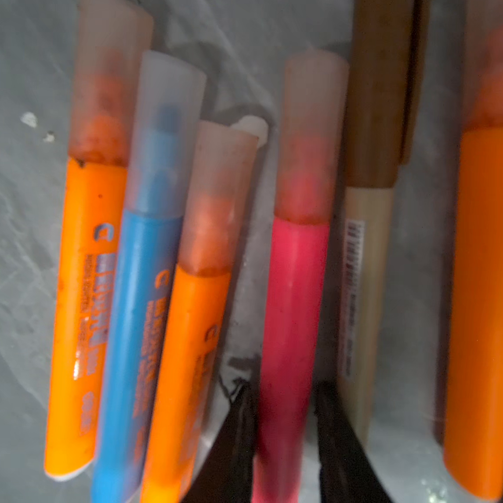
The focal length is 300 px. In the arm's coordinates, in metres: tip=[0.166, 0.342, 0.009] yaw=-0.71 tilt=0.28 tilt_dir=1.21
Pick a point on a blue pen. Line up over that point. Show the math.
Blue pen: pixel (171, 86)
Where the gripper would land: (278, 401)
Offset right in the image: about -0.026 m
Offset up in the image: about 0.087 m
Image right, in the arm's axes = (cos(yaw), sin(yaw)) = (cos(-0.71), sin(-0.71)) = (0.758, -0.652)
Image up, in the arm's axes = (-sin(yaw), cos(yaw)) = (0.652, 0.758)
Move = offset right * image right + offset up * image up = -0.026 * (0.758, -0.652) + 0.087 * (0.652, 0.758) = (0.037, 0.083) m
Target = tip + move = (0.166, 0.342) + (0.037, 0.083) = (0.203, 0.425) m
Distance to move = sqrt(0.037^2 + 0.083^2) = 0.091 m
Lined up already (within 0.02 m)? 0.091 >= 0.02, so no
